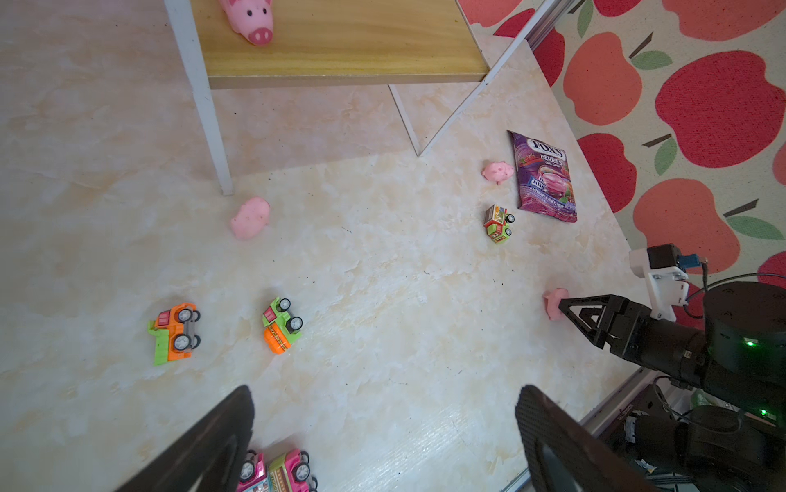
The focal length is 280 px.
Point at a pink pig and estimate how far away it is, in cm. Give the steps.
Position in the image: (252, 28)
Edges: (229, 22), (272, 22)
Apparent size = 272 - 229 = 43 px
True size ~ 2.9 cm
Depth = focal length * true size / apparent size = 280 * 2.9 / 43 = 18.9 cm
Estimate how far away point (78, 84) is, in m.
0.306
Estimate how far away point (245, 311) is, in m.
0.298
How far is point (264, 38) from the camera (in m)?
0.206
